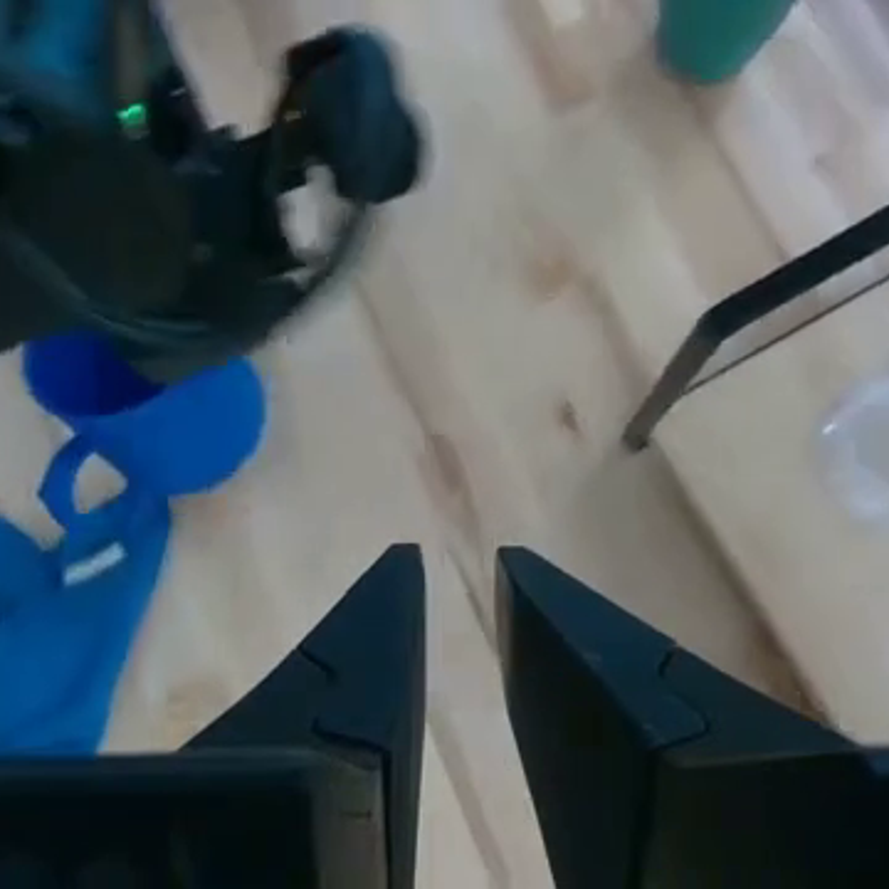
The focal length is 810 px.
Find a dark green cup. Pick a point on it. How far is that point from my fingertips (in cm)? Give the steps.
Where the fingertips would meet: at (479, 578), depth ≈ 10.9 cm
Dark green cup: at (727, 35), depth ≈ 40.8 cm
Forward = object depth - fingertip depth = 40.8 - 10.9 = 29.9 cm
Right of the fingertips ≈ 15.6 cm
Down from the fingertips ≈ -22.6 cm
Total distance = √(forward² + right² + down²) = √(29.9² + 15.6² + (-22.6)²) = 40.6 cm
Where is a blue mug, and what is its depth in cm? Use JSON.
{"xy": [176, 433], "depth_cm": 35.2}
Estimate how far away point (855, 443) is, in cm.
35.4
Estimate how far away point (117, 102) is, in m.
0.16
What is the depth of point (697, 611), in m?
0.40
